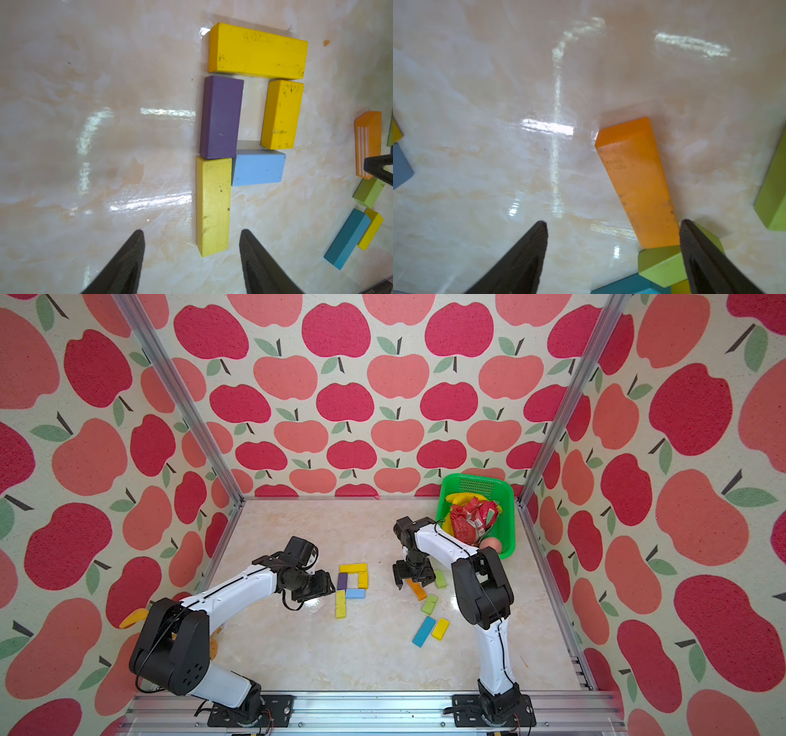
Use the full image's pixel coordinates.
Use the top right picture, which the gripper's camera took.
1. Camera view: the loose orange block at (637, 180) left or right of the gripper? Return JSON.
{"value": "right"}
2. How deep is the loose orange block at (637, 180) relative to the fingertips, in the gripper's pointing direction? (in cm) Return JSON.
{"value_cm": 1.2}
